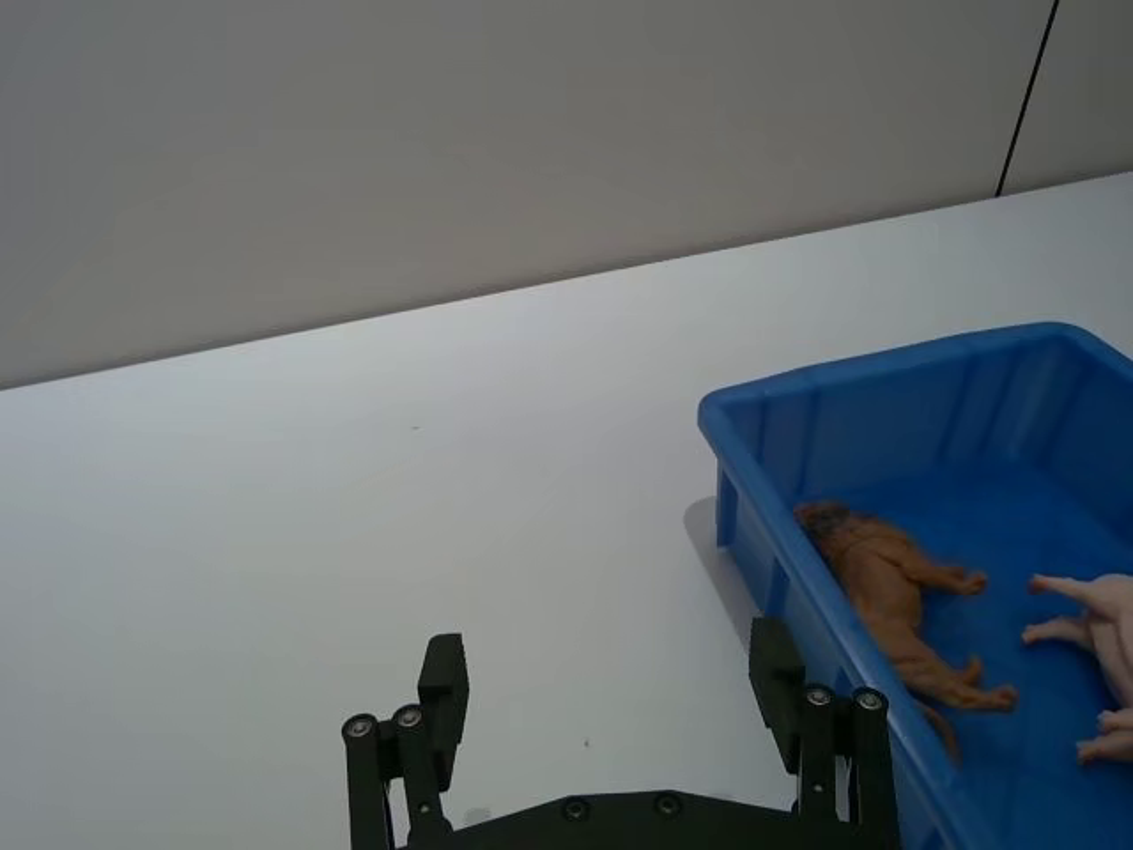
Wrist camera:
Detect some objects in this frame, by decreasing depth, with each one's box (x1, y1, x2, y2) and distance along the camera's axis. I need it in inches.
1. blue plastic bin: [699, 324, 1133, 850]; 13.1 in
2. brown toy lion: [795, 503, 1018, 758]; 9.9 in

